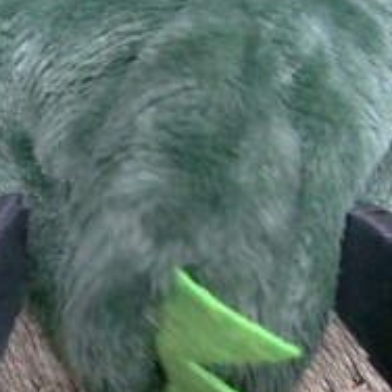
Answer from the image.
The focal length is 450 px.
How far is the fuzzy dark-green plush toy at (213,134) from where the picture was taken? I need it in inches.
I'd estimate 3.8 inches.
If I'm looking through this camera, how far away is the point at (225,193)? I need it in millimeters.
Approximately 96 millimeters.
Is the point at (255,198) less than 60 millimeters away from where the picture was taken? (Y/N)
N
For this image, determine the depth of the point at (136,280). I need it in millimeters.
Maybe 86 millimeters.
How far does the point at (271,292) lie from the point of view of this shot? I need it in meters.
It's 0.098 meters away.
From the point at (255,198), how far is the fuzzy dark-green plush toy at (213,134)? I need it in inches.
The distance is about 0.6 inches.
